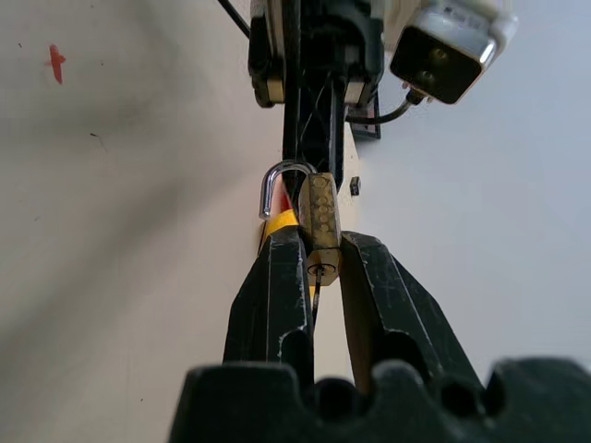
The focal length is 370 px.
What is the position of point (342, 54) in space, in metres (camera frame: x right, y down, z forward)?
(0.021, -0.072, 0.159)

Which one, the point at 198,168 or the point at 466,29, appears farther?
the point at 198,168

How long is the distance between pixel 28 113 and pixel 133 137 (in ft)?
0.191

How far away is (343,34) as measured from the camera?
0.523 ft

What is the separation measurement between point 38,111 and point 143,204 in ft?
0.229

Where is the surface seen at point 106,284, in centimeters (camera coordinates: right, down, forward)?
(-9.2, 3.2, 17.8)

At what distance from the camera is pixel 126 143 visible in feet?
0.646

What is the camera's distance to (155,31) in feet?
0.738

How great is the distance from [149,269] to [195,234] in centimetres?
5.0

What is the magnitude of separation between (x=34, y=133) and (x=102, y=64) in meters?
0.057

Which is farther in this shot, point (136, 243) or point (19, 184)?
point (136, 243)

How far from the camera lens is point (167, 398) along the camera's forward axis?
214 mm

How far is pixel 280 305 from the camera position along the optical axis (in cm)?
6.7

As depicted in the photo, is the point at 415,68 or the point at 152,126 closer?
the point at 415,68

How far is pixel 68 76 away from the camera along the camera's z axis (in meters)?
0.165

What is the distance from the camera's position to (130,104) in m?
0.202

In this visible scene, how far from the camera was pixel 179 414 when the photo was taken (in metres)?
0.052

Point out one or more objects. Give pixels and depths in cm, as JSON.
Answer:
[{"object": "thin silvery shackle", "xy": [267, 193], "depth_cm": 15.2}, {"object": "brass padlock", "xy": [321, 221], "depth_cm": 10.4}]
